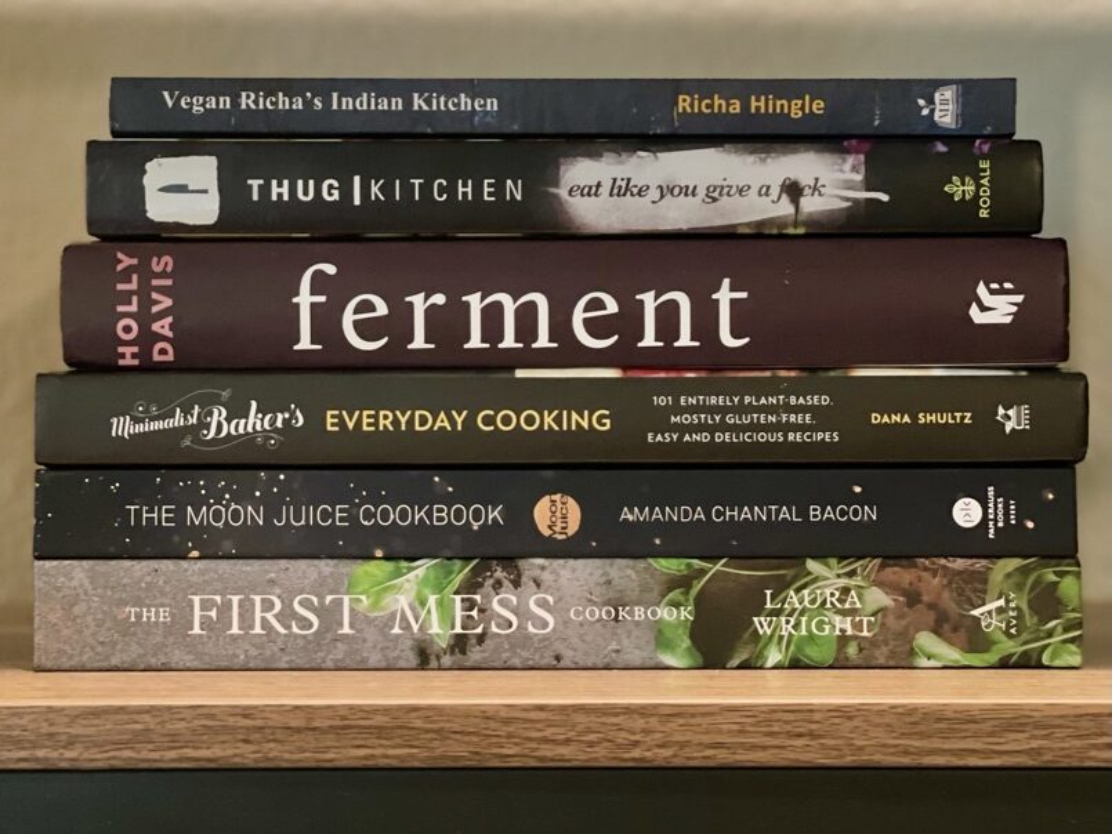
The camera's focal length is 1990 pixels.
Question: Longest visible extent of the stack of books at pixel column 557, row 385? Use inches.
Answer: around 10.4 inches

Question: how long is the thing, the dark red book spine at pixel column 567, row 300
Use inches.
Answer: around 10.1 inches

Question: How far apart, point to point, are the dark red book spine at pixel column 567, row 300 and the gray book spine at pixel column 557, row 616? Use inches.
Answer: around 3.2 inches

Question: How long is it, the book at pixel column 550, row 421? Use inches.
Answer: around 10.5 inches

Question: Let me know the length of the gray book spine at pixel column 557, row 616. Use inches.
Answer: around 10.3 inches

